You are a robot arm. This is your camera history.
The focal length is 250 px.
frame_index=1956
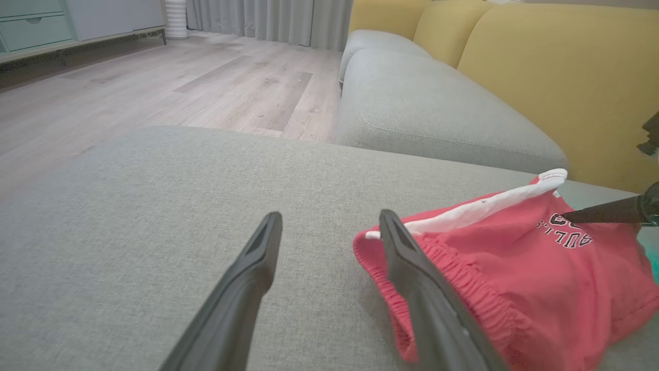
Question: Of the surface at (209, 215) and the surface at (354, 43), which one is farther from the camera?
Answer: the surface at (354, 43)

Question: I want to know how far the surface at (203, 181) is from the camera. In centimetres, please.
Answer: It's 27.5 centimeters away.

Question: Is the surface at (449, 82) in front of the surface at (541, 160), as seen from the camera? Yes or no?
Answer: No.

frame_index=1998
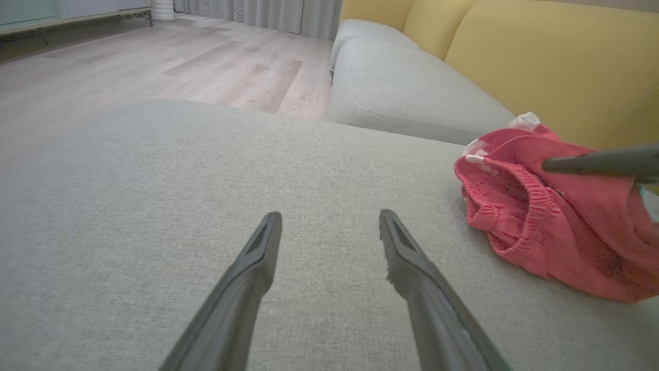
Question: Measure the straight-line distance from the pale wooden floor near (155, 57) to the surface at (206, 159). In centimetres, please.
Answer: ~199.6 centimeters

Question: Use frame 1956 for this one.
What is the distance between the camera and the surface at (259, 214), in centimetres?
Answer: Around 24.1 centimeters.

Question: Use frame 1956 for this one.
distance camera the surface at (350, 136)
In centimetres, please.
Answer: I'd say 61.9 centimeters.

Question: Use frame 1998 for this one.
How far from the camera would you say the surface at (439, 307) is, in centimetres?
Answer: Estimated at 6.4 centimeters.

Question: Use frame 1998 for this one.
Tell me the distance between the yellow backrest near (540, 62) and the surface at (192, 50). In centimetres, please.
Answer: Around 222.3 centimeters, point to point.

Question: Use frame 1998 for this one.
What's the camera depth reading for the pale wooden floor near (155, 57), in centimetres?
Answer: It's about 168.6 centimeters away.

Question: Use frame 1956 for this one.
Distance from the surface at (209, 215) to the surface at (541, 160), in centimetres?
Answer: My estimate is 71.7 centimeters.

